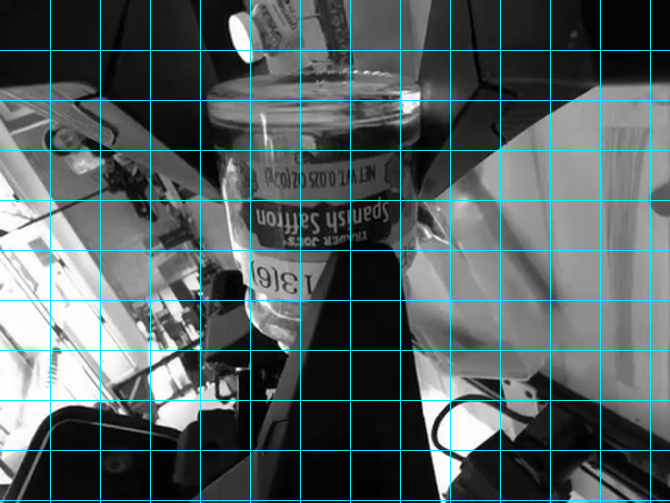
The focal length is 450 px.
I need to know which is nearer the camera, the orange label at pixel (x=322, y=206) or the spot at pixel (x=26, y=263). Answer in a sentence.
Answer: The orange label at pixel (x=322, y=206) is closer.
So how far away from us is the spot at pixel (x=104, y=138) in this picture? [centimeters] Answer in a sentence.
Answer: I'd estimate 7.7cm.
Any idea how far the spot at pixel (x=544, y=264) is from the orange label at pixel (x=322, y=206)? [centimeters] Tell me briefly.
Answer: Straight line: 37.3cm.
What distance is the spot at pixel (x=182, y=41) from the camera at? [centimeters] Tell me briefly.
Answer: About 9.0cm.
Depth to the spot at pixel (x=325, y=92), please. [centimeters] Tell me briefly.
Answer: Maybe 8.1cm.
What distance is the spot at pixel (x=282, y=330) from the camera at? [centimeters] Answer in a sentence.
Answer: It's roughly 9.8cm from the lens.
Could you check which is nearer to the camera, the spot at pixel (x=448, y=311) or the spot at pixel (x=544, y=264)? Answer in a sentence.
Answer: It's the spot at pixel (x=544, y=264).
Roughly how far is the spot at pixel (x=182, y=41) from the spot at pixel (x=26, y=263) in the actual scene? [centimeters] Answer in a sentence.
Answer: The distance is about 440.7cm.
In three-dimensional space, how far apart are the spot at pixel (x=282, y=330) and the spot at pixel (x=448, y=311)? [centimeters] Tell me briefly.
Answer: Straight line: 52.7cm.
